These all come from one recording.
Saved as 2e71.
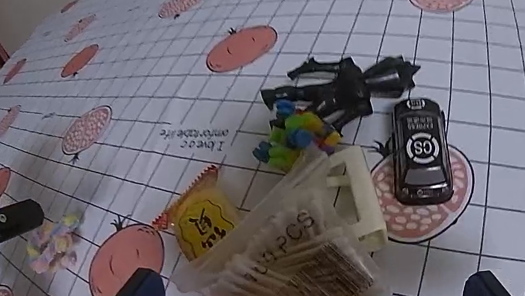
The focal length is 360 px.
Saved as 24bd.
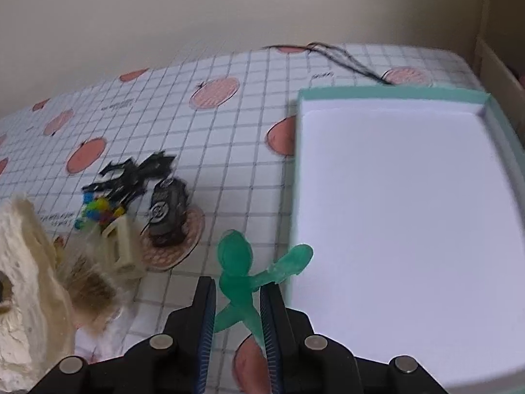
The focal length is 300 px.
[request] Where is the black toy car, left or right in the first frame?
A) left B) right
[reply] B) right
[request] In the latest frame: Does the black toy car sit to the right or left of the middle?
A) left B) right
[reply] A) left
